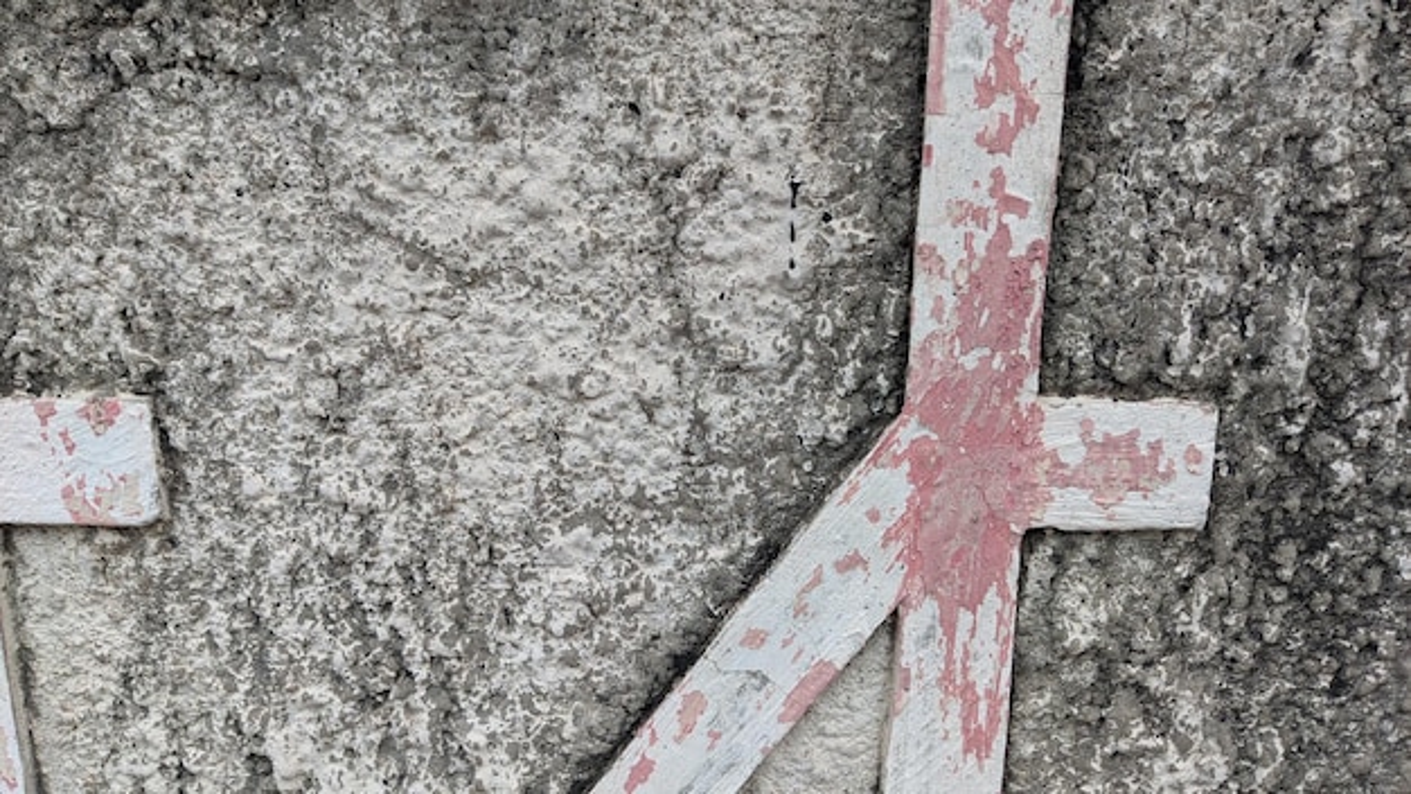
Input: How distant is the white painted wooden plank at (1128, 463) from the point at (348, 316)?
Output: ~31.9 centimetres
Input: Estimate the camera's range to the white painted wooden plank at (1128, 463).
Output: ~67.1 centimetres
Input: Estimate how far from the lens the point at (348, 316) is.
Output: ~67.2 centimetres
Input: How far away does the point at (1337, 398) sit from the point where this was shot?
Output: ~68.4 centimetres
Input: How far away does the point at (282, 411) sit from the point where this was shot?
Output: ~68.1 centimetres
Input: the depth at the point at (400, 150)?
Output: ~65.7 centimetres
Input: what's the real distance the point at (1337, 398) to the point at (282, 411)
Output: ~43.2 centimetres
